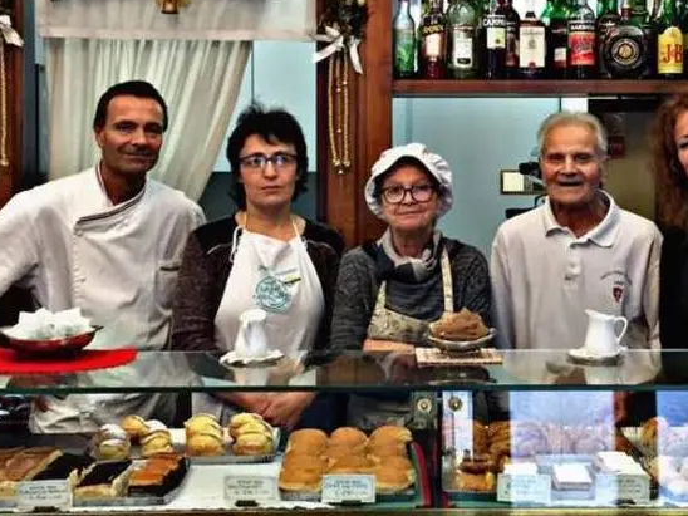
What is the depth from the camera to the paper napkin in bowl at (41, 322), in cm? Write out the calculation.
Edges: (0, 330), (92, 326)
Physical size across the line of sight ~ 16.1 cm
Size in the image = sqrt((92 - 0)**2 + (330 - 326)**2) = 92 px
Focal length ~ 1030 px
Distance from the camera = focal length * physical size / size in the image = 1030 * 16.1 / 92 = 180.2 cm
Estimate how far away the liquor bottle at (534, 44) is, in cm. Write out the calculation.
Edges: (531, 10), (531, 78)
Physical size across the line of sight ~ 20.5 cm
Size in the image = 78 - 10 = 68 px
Distance from the camera = focal length * physical size / size in the image = 1030 * 20.5 / 68 = 310.5 cm
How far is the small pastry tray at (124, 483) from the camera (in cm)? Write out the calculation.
Edges: (75, 485), (185, 478)
Physical size across the line of sight ~ 17.3 cm
Size in the image = sqrt((185 - 75)**2 + (485 - 478)**2) = 110 px
Distance from the camera = focal length * physical size / size in the image = 1030 * 17.3 / 110 = 162.0 cm
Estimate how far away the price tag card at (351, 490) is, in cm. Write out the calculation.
Edges: (321, 489), (375, 488)
Physical size across the line of sight ~ 8.5 cm
Size in the image = sqrt((375 - 321)**2 + (489 - 488)**2) = 54 px
Distance from the camera = focal length * physical size / size in the image = 1030 * 8.5 / 54 = 162.1 cm
